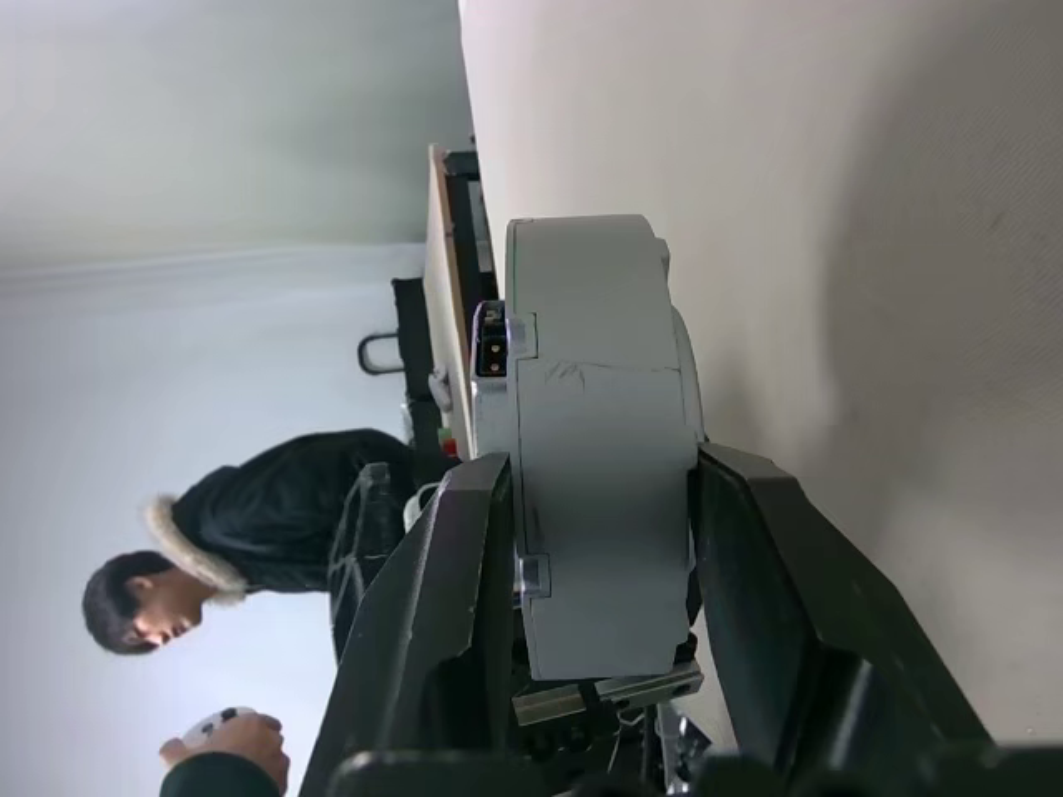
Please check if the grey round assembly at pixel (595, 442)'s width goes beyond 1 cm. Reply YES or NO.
YES
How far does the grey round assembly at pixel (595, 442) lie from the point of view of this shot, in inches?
Roughly 3.6 in from the viewpoint.
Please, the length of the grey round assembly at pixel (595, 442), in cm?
I'd say 7.7 cm.
